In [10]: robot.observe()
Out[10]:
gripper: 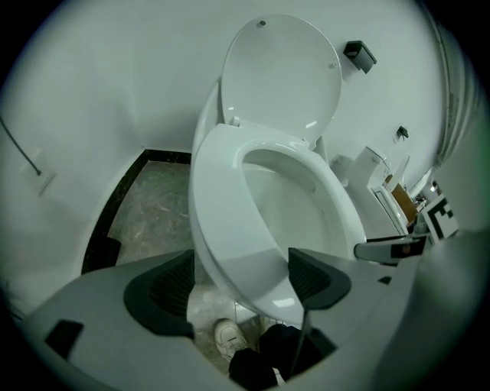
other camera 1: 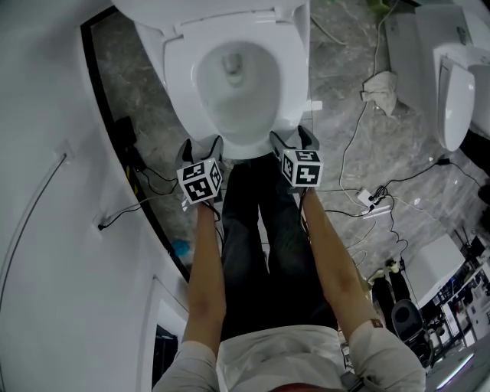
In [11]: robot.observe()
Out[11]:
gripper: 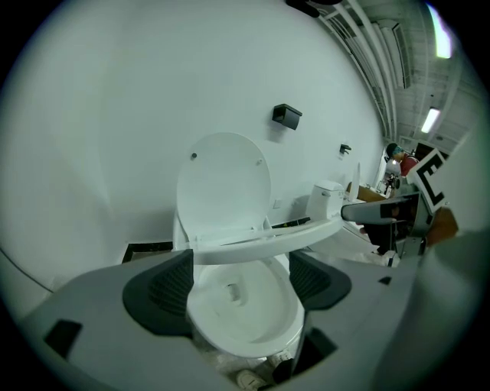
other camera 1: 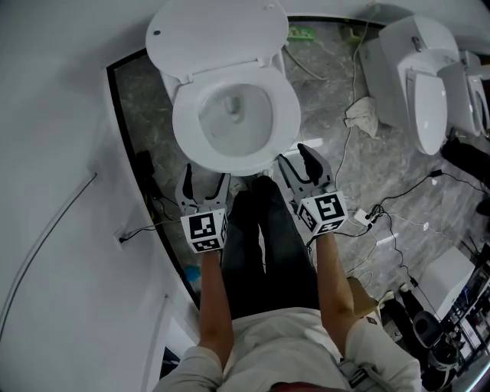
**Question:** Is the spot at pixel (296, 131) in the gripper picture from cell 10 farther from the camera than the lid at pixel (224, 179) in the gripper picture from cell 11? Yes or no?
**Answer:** no

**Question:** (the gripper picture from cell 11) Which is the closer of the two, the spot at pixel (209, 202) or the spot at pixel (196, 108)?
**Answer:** the spot at pixel (209, 202)

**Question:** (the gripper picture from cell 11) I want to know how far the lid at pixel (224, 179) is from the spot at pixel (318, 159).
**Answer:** 1111 mm

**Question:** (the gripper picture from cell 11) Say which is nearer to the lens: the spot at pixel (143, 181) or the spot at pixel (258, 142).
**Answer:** the spot at pixel (143, 181)

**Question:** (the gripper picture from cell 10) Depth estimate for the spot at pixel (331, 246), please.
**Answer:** 225 mm

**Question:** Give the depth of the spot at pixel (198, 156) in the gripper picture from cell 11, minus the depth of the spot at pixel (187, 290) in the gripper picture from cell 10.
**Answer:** 271 mm

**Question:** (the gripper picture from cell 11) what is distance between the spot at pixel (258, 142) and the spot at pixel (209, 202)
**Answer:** 551 mm

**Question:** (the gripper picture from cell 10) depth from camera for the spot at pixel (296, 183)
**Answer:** 372 mm

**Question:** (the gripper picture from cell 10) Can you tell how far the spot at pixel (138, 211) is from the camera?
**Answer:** 461 mm

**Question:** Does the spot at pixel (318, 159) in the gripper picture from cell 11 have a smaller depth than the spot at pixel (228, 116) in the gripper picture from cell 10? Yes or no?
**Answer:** no

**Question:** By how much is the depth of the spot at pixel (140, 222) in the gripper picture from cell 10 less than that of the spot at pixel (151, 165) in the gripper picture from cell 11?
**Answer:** 97 mm

